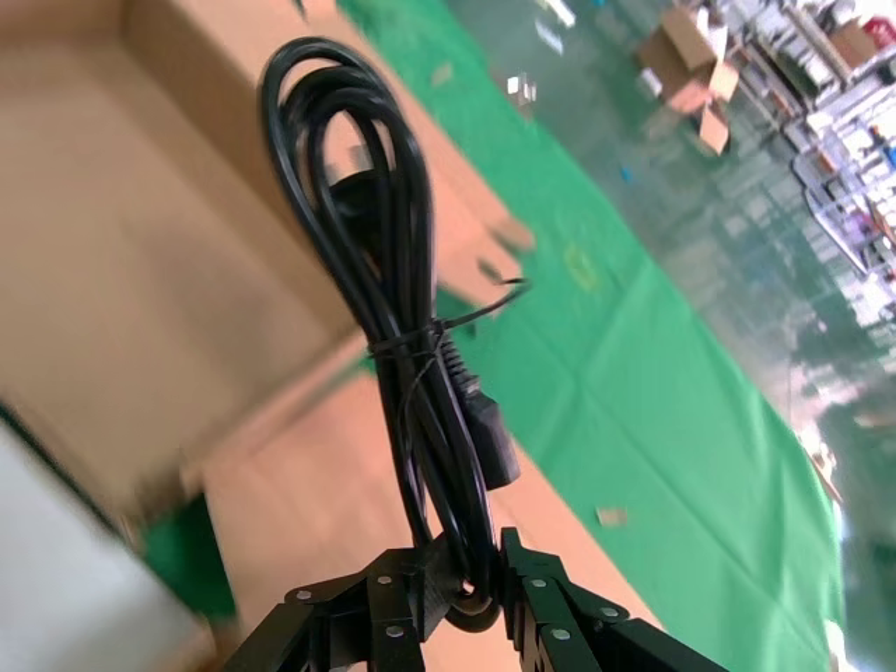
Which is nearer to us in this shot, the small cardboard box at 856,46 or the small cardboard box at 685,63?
Between the small cardboard box at 856,46 and the small cardboard box at 685,63, the lens is nearest to the small cardboard box at 685,63.

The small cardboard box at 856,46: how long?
The maximum extent of the small cardboard box at 856,46 is roughly 0.412 m.

